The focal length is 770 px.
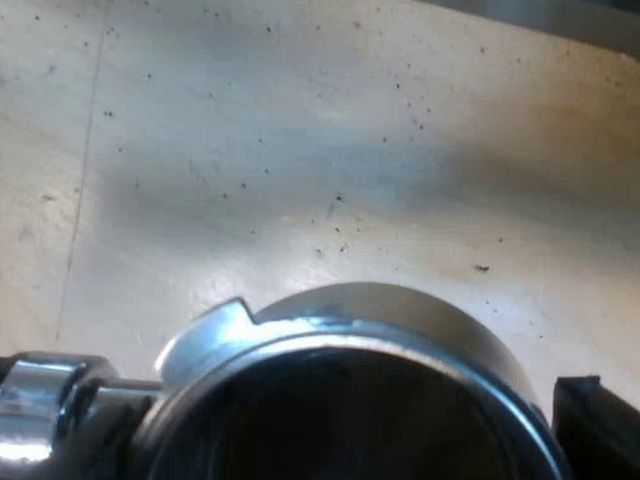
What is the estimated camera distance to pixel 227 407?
4.73 inches

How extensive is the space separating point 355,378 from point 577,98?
149 millimetres

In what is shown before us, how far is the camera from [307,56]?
25.6 cm

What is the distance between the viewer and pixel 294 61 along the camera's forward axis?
257 mm

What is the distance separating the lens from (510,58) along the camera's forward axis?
24.0 centimetres

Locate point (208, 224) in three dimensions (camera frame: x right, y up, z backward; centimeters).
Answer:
(-3.9, 0.5, -27.3)

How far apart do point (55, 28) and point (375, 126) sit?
119 millimetres

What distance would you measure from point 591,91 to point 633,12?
44 millimetres

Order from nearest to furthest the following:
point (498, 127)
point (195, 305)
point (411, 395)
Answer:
1. point (411, 395)
2. point (498, 127)
3. point (195, 305)

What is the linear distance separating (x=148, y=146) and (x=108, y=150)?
0.052 ft

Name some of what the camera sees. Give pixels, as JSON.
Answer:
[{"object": "round metal holder", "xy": [352, 308]}]

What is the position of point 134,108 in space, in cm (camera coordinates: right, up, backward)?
(-6.4, 4.6, -27.5)

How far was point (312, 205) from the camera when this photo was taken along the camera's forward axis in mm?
262

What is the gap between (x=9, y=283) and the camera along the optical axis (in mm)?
298

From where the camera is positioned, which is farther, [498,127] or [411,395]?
[498,127]

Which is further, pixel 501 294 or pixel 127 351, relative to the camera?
pixel 127 351

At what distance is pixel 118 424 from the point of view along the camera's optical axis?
0.318 feet

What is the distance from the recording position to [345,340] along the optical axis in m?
0.096
